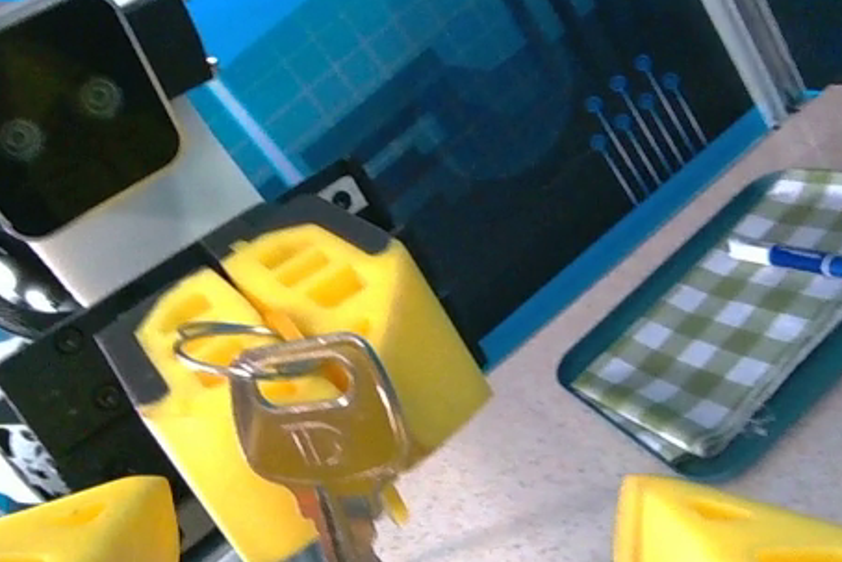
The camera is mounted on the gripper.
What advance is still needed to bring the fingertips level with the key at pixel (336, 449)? 0.9 centimetres
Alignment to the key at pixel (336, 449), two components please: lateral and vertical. left by 0.8 centimetres / up by 0.3 centimetres
